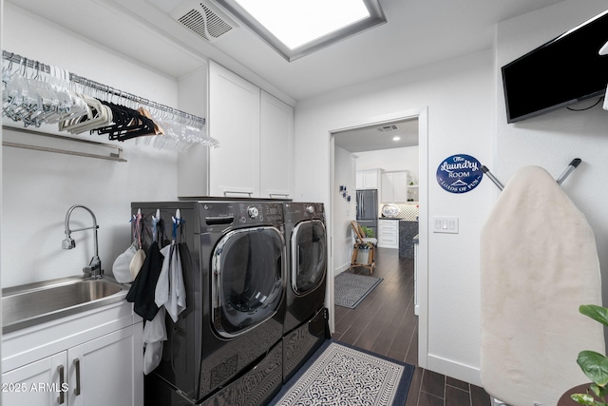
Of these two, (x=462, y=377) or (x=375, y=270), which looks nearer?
(x=462, y=377)

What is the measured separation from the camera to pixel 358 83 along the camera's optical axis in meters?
2.42

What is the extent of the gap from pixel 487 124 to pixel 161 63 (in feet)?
8.05

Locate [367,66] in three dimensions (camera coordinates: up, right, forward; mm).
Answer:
(1115, 515, 2117)

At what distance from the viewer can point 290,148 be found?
274cm

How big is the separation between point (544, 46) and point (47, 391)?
2.87m

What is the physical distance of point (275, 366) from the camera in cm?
180

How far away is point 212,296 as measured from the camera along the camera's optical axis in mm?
1355

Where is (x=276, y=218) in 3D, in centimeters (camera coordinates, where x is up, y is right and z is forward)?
(-11, -19, 182)

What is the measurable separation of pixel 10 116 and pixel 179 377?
58.9 inches

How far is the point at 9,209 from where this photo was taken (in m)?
1.39

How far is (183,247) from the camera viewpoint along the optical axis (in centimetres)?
138

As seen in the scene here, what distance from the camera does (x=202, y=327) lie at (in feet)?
4.34

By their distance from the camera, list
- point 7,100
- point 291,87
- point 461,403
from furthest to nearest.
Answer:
point 291,87, point 461,403, point 7,100

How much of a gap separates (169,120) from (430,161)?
1.95 metres

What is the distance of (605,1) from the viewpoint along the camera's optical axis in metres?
1.43

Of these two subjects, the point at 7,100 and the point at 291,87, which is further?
the point at 291,87

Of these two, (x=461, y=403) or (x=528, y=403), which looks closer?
(x=528, y=403)

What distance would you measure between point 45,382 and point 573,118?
9.67 feet

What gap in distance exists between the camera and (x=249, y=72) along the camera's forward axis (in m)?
2.15

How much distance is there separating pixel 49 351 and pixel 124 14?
5.76 ft

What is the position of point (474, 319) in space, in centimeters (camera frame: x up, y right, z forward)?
(-86, 127, 193)

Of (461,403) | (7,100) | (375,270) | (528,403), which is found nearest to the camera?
(7,100)
